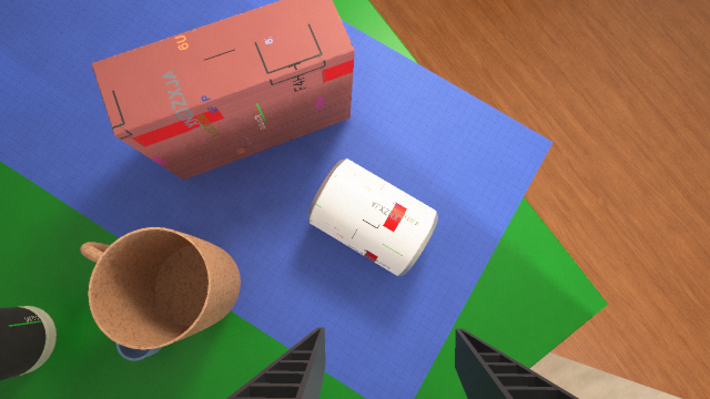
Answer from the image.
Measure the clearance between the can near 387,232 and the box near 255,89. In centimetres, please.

5

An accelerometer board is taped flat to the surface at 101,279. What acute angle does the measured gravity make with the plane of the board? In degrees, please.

0

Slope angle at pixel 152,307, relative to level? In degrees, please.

87

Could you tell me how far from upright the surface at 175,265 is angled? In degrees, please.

90

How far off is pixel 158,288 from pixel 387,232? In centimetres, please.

24

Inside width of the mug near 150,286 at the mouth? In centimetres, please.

9

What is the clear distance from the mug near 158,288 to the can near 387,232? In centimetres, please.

8

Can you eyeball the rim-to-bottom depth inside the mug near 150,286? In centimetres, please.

11

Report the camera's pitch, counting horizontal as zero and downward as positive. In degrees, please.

79

